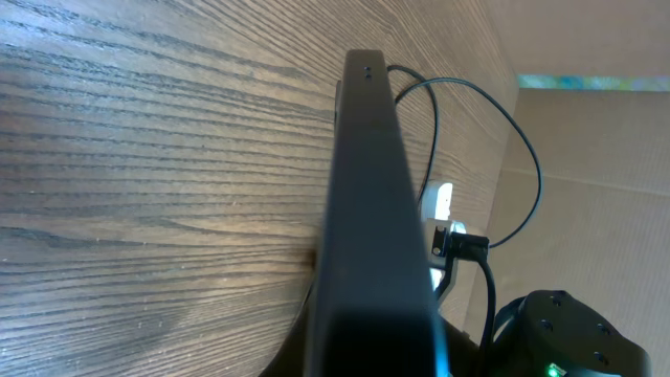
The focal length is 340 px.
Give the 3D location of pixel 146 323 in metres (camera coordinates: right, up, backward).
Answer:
(-0.114, -0.081, -0.203)

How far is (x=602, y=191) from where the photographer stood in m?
0.754

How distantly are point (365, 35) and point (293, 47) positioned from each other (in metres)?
0.097

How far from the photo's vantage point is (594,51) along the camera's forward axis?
0.628 meters

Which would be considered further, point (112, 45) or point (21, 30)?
point (112, 45)

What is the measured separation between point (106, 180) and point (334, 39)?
20.3 cm

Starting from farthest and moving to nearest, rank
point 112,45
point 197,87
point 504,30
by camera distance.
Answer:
1. point 504,30
2. point 197,87
3. point 112,45

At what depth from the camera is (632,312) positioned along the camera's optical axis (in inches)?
27.70

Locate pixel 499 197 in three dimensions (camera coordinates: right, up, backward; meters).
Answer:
(0.426, -0.022, -0.881)

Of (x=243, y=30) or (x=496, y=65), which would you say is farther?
(x=496, y=65)

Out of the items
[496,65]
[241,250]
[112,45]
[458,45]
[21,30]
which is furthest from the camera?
[496,65]

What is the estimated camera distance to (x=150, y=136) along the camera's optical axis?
0.184 m

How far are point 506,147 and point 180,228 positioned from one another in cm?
86.4

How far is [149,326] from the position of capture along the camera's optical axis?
204mm

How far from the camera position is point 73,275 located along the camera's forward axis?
0.552ft

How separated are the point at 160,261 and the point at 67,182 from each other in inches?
2.64

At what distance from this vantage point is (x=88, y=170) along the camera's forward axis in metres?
0.165

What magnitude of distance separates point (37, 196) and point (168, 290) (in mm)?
89

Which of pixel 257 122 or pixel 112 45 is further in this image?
pixel 257 122

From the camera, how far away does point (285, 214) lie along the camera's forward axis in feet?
0.916

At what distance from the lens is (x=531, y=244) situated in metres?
0.826

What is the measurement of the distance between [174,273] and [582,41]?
29.12 inches

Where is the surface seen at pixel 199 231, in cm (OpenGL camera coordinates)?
(-8.9, -2.8, -22.0)
